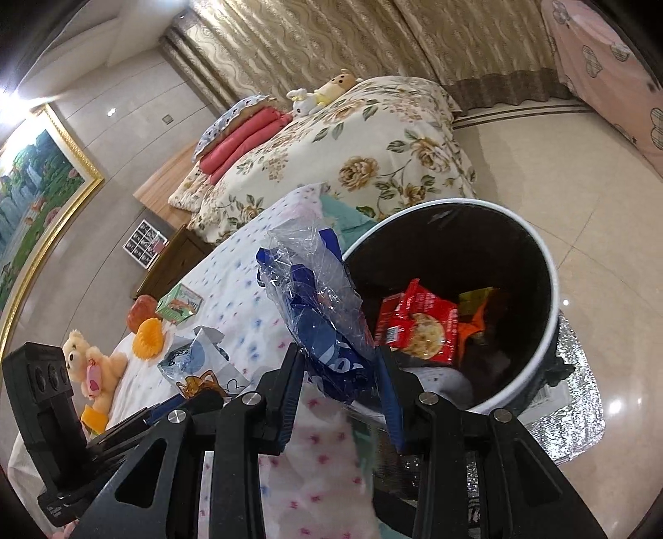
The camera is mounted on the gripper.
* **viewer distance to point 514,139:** 91 cm
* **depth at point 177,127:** 157 cm
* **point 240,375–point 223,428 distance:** 10 cm
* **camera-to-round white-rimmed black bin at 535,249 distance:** 14 cm
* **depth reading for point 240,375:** 16 cm
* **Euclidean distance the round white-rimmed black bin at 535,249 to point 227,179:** 133 cm
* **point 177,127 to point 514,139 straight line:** 244 cm
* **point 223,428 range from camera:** 6 cm
